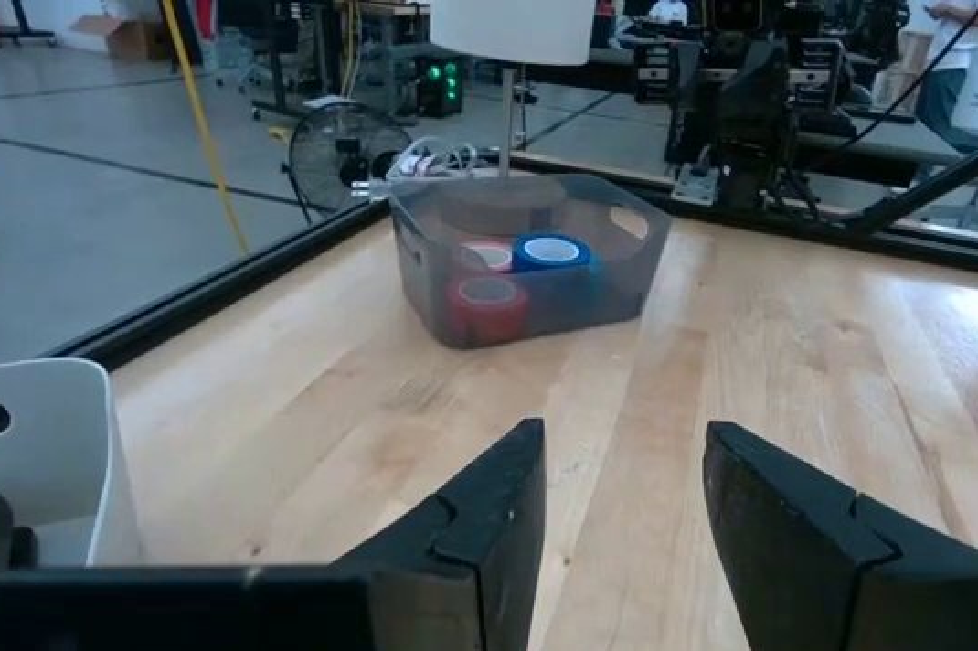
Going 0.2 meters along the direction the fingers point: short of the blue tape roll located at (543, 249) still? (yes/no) yes
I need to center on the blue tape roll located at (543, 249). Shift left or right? left
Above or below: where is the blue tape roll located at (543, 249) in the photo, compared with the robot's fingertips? above
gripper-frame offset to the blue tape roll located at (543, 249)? 0.029 meters left, then 0.039 meters down, then 0.358 meters forward
